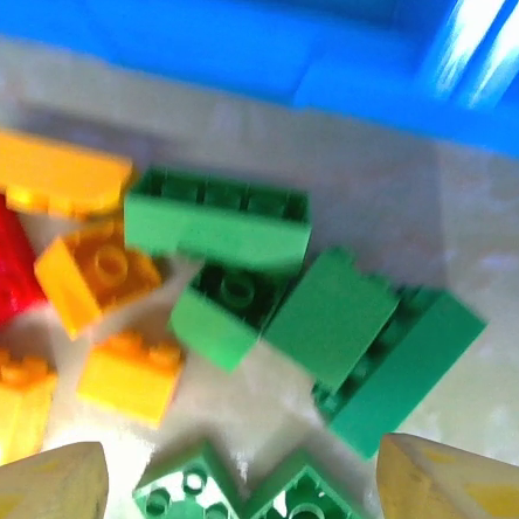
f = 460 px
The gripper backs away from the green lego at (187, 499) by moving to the right.
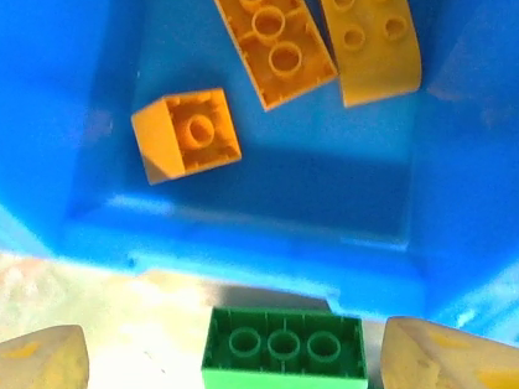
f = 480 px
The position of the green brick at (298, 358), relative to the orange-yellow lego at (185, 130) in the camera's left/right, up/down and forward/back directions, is 0.045 m right, 0.091 m down and 0.006 m back.
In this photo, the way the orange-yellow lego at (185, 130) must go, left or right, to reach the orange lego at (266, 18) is right.
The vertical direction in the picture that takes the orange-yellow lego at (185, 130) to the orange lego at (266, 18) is up.
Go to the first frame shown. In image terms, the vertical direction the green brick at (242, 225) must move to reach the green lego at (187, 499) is down.
